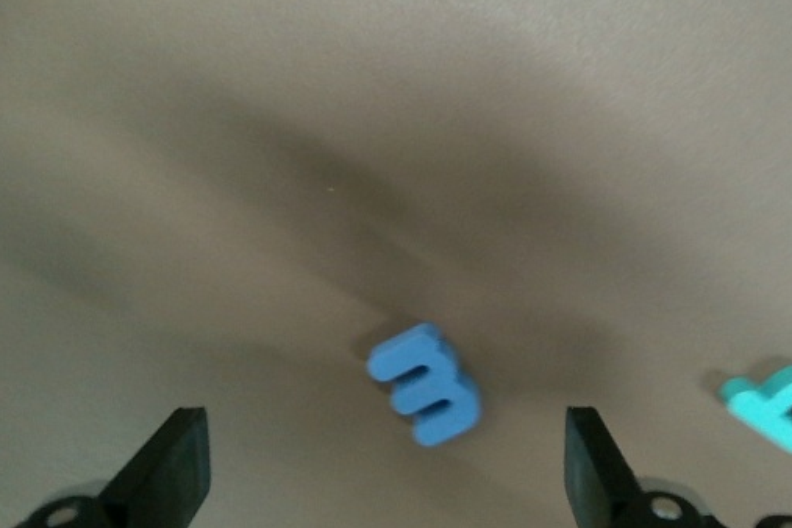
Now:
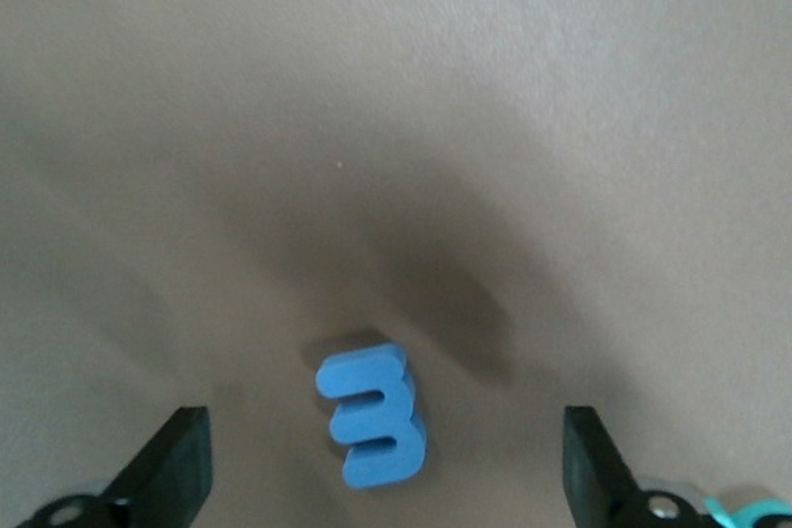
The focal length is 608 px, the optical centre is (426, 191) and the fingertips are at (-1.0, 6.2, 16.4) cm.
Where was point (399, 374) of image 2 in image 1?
[435, 347]
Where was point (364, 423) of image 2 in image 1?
[419, 394]
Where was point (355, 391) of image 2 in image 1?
[403, 370]
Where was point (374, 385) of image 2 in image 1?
[417, 361]
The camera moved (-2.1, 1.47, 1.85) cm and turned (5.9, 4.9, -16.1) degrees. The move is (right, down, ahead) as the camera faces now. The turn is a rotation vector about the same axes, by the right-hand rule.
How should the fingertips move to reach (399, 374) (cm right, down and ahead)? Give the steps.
Same point in image 1: (435, 347)
Lens distortion: small
With the camera's turn undone = (435, 347) rotated by (-5.9, -4.9, 16.1) degrees = (329, 405)
Parallax in x = 329 - 399 = -70 px
Pixels from centre = 329 - 426 = -97 px
Depth = (focal length * move right - pixels from centre * move ahead) / parallax = (608 * (-2.1) - (-97) * 1.85) / (-70) = (-1276.8 - (-179.45)) / (-70) = -1097.35 / (-70) = 15.7 cm
Right of the camera = (x - centre x) * depth / focal length = (399 - 426) * 15.7 / 608 = -0.7 cm
Down from the camera = (y - centre y) * depth / focal length = (374 - 191) * 15.7 / 608 = 4.7 cm
From the fingertips = (right, down, depth) - fingertips = (-0.7, 4.7, 15.7) - (-1.0, 6.2, 16.4) = (0.3, -1.5, -0.7) cm
Would the fingertips close on that exact spot? maybe
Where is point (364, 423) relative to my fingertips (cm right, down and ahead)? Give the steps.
Same point in image 1: (419, 394)
Lens distortion: small
With the camera's turn undone = (419, 394) rotated by (-5.9, -4.9, 16.1) degrees = (298, 450)
Parallax in x = 298 - 364 = -66 px
Pixels from centre = 298 - 426 = -128 px
Depth = (focal length * move right - pixels from centre * move ahead) / parallax = (608 * (-2.1) - (-128) * 1.85) / (-66) = (-1276.8 - (-236.8)) / (-66) = -1040 / (-66) = 15.8 cm
Right of the camera = (x - centre x) * depth / focal length = (364 - 426) * 15.8 / 608 = -1.6 cm
Down from the camera = (y - centre y) * depth / focal length = (423 - 191) * 15.8 / 608 = 6.0 cm
From the fingertips = (right, down, depth) - fingertips = (-1.6, 6.0, 15.8) - (-1.0, 6.2, 16.4) = (-0.6, -0.2, -0.6) cm
Would the fingertips close on that exact spot? yes
